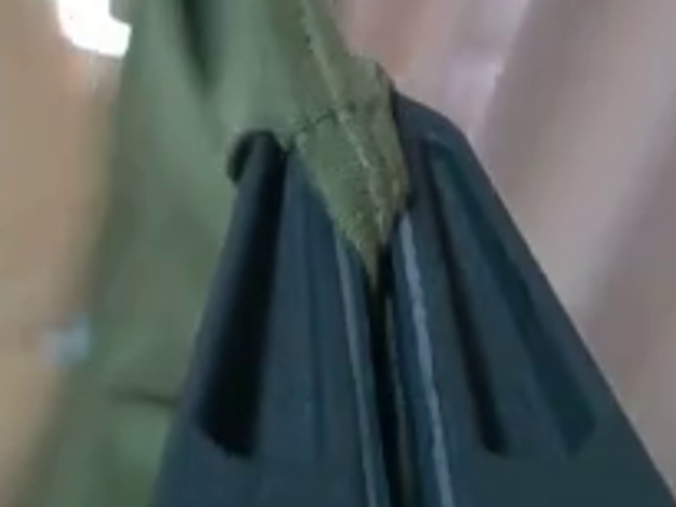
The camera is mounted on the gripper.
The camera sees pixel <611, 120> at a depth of 102.9 cm.
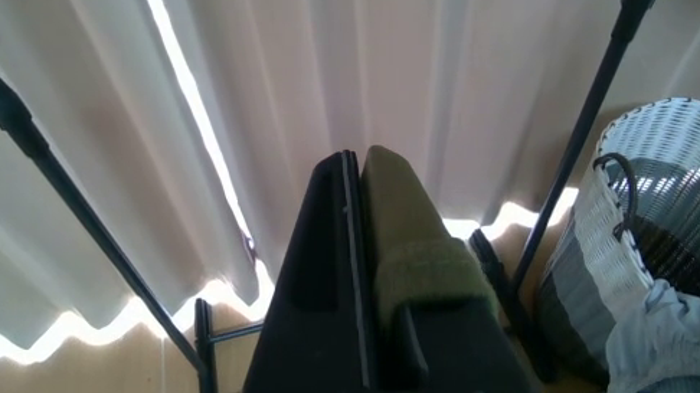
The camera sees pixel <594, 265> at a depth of 84.4 cm.
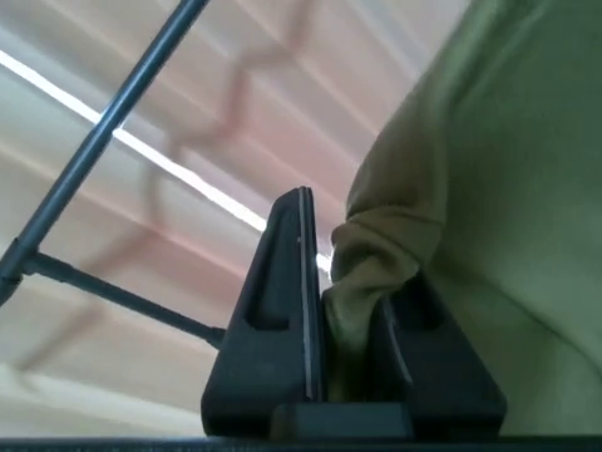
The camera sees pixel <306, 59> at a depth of 72.6 cm.
